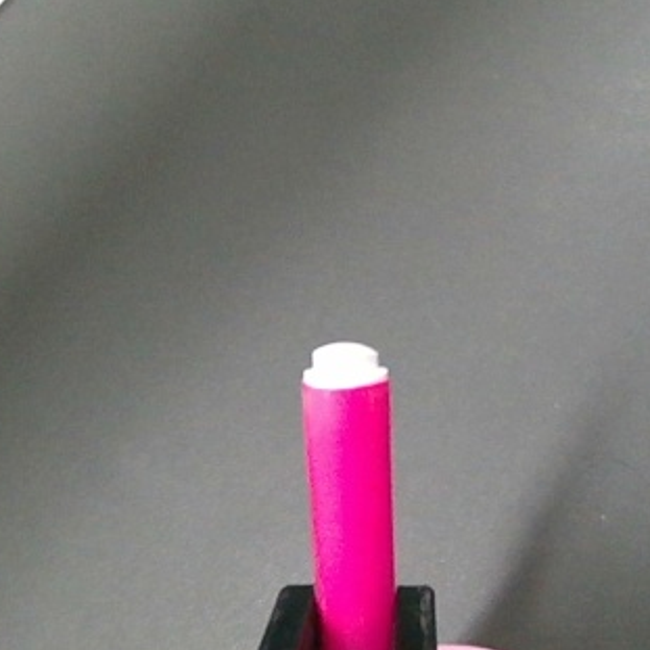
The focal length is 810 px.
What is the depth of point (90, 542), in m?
0.309
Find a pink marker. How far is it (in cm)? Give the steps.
Position in the image: (345, 385)
Edge pixels: (318, 600), (394, 598)
Size in the image = √((394 − 318)² + (600 − 598)²) = 76 px
Actual size ≈ 1.4 cm
Depth = focal length × actual size / size in the image = 810 × 1.4 / 76 = 14.9 cm
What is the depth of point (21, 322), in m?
0.343
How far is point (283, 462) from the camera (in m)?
0.311
